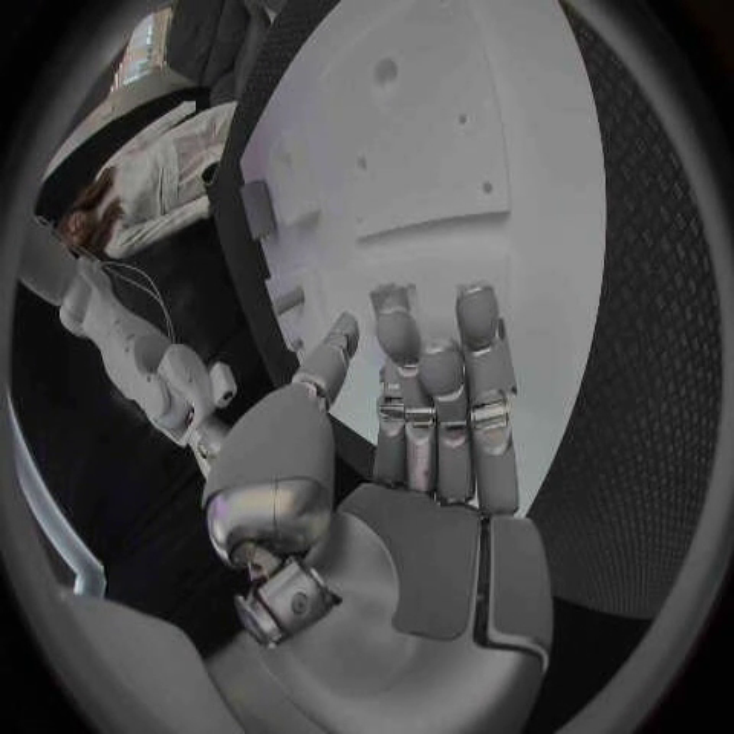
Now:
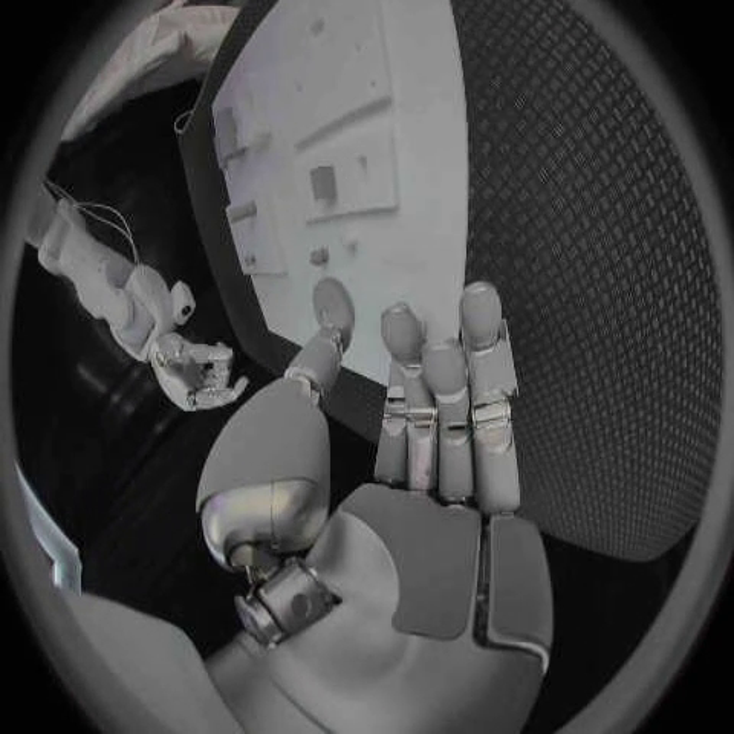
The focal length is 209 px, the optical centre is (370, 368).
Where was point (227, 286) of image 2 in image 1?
[267, 347]
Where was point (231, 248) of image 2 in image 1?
[272, 317]
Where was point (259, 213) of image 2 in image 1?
[307, 300]
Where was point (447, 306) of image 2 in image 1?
[537, 448]
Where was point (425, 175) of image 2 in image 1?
[540, 321]
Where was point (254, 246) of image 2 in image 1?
[302, 331]
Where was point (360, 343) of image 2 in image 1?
hidden
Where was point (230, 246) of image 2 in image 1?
[270, 315]
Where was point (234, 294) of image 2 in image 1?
[275, 357]
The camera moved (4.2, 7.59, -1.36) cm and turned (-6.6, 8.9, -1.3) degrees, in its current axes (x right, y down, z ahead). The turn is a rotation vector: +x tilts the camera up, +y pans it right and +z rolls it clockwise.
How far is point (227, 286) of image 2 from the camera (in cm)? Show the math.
Same point in image 1: (267, 347)
Lens distortion: too large to triangulate
Estimated depth ≈ 50.8 cm
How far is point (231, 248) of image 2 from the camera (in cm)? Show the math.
Same point in image 1: (272, 317)
Lens distortion: too large to triangulate
Estimated depth ≈ 36.8 cm
